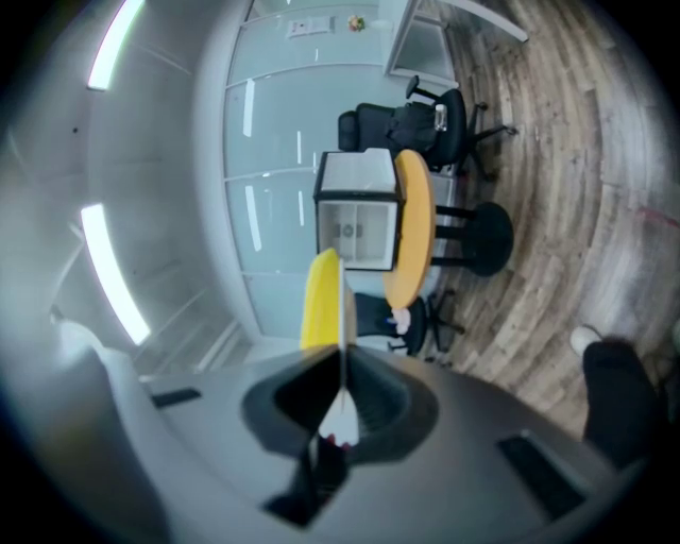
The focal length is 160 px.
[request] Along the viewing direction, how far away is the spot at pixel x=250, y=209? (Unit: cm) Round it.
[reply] 145 centimeters
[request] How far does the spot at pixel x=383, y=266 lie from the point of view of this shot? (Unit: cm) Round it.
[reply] 93 centimeters
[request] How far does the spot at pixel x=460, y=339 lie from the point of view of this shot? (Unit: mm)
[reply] 1116 millimeters
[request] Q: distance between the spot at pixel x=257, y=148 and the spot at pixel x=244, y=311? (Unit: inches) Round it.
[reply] 80 inches
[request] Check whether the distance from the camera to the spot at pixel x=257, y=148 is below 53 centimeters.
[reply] no
